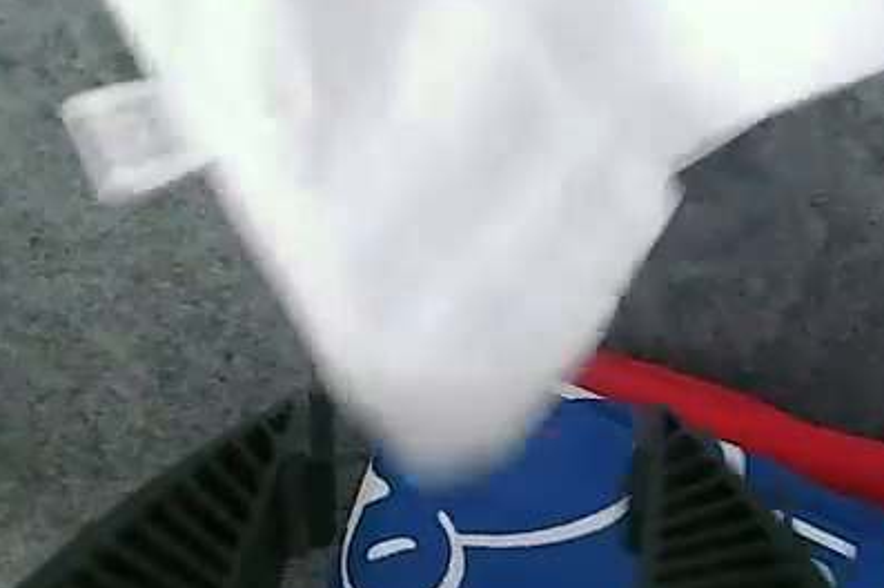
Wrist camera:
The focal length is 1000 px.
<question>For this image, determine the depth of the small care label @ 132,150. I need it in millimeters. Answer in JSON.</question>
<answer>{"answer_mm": 212}</answer>
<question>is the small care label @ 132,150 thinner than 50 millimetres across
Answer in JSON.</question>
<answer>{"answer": true}</answer>
